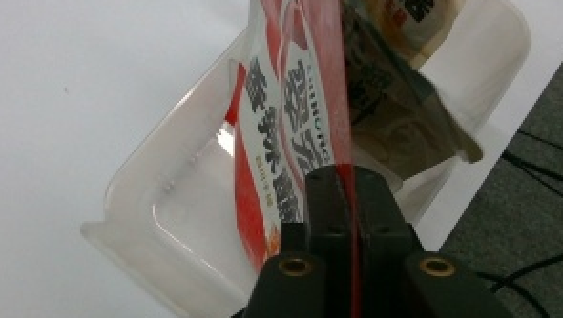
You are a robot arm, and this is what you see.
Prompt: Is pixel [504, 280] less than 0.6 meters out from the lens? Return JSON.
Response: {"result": false}

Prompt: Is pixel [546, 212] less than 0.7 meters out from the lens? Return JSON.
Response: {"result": false}

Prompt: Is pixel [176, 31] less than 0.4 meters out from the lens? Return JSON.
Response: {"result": true}

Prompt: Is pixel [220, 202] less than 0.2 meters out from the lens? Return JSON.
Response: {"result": false}

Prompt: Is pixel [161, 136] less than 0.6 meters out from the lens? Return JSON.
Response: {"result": true}

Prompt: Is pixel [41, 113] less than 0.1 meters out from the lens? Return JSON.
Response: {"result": false}

